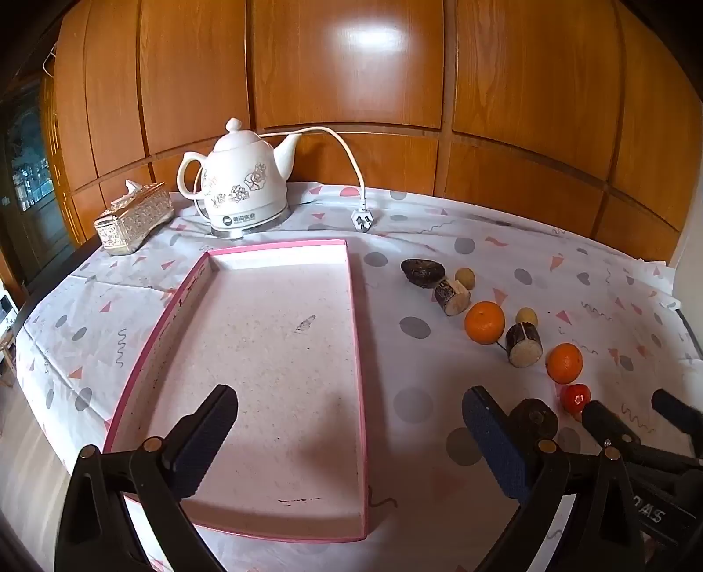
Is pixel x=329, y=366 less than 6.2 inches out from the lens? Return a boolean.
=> False
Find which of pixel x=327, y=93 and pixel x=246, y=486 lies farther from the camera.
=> Pixel x=327, y=93
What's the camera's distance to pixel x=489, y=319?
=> About 9 inches
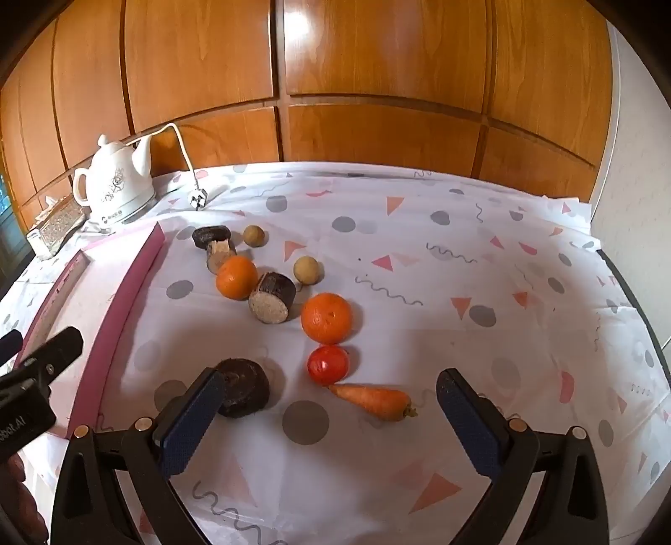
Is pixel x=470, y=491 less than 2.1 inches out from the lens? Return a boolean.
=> False
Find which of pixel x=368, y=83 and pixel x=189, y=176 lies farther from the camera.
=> Pixel x=189, y=176
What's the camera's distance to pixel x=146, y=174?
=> About 15 inches
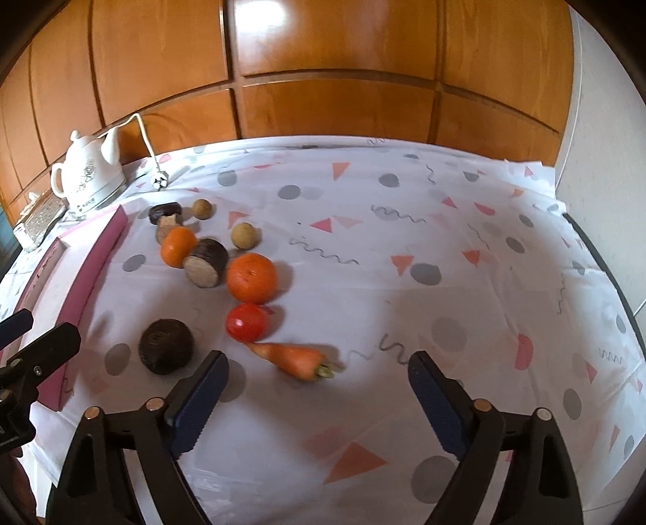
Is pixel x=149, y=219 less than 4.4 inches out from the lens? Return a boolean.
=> False
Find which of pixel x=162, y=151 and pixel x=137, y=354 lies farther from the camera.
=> Pixel x=162, y=151
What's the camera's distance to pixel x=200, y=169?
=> About 16 inches
